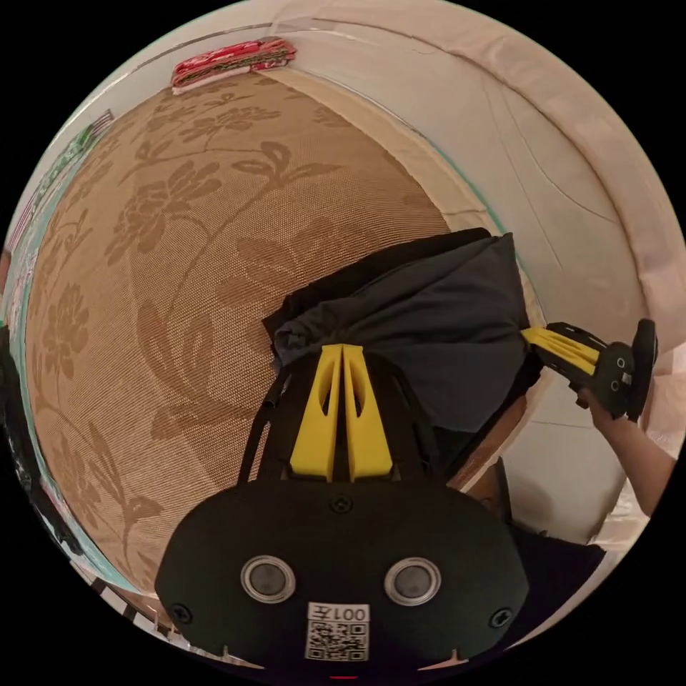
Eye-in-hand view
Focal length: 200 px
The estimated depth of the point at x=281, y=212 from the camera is 189 mm.
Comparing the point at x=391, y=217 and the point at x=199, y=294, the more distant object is the point at x=391, y=217.
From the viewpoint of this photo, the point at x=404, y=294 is 188 mm away.
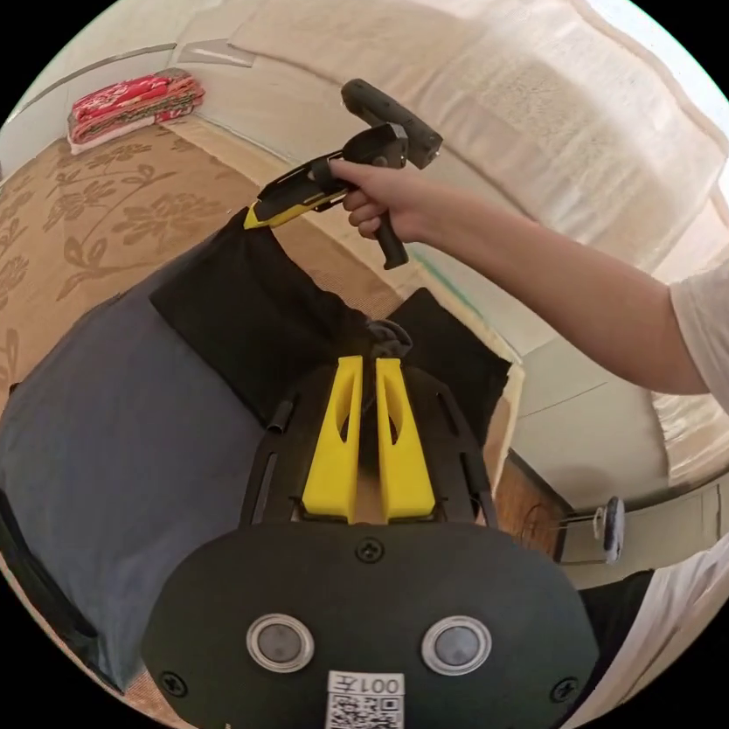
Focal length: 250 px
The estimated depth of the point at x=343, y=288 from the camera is 384 mm.
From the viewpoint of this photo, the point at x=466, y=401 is 352 mm away.
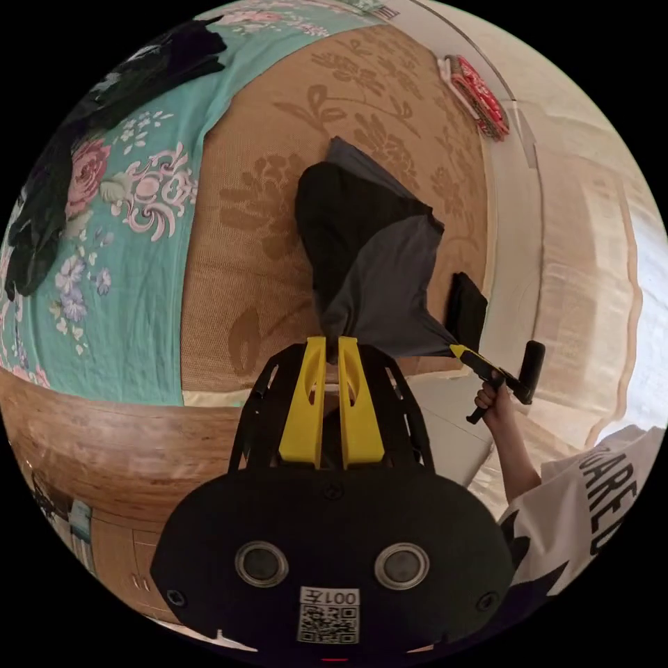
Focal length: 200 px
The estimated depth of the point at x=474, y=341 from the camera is 643 mm.
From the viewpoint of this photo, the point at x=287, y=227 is 229 mm away.
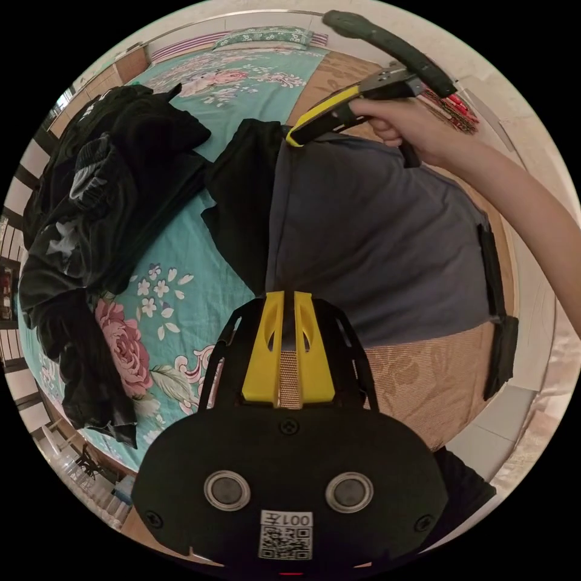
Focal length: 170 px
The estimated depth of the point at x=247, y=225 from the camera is 165 mm.
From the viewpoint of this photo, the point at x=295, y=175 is 192 mm away.
